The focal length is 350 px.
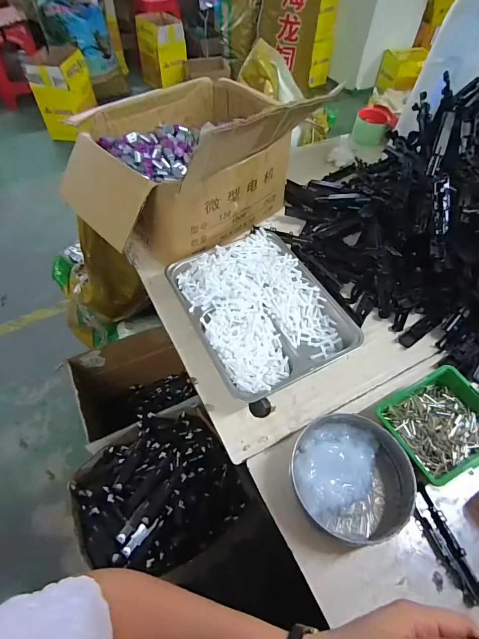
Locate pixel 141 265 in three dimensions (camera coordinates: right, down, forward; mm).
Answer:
(-183, -101, 659)

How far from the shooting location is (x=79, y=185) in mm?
585

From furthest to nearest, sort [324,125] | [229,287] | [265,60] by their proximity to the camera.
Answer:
1. [324,125]
2. [265,60]
3. [229,287]

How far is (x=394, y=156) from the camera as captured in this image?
27.13 inches

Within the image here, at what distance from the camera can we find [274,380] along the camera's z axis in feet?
1.598

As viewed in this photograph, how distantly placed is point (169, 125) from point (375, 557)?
0.790 meters

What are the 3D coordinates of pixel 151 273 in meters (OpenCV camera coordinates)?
(-0.161, -0.084, 0.648)

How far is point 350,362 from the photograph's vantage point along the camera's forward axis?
1.769ft

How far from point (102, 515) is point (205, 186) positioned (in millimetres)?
650

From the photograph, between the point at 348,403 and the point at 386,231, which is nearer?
the point at 348,403

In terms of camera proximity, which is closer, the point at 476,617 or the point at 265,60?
the point at 476,617

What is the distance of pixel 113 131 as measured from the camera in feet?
2.150

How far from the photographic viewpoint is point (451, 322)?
564 millimetres

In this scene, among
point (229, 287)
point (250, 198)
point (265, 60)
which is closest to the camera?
point (229, 287)

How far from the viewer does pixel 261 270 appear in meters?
0.581

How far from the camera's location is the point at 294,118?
19.47 inches

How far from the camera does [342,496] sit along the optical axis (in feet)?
1.388

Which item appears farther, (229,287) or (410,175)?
(410,175)

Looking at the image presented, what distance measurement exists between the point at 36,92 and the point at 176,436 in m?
2.217

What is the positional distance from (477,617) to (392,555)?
0.091 m

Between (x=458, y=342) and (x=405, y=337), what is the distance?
7.9 centimetres

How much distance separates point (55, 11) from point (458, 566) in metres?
3.021

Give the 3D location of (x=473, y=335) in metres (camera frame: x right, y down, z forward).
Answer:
(0.371, 0.026, 0.559)
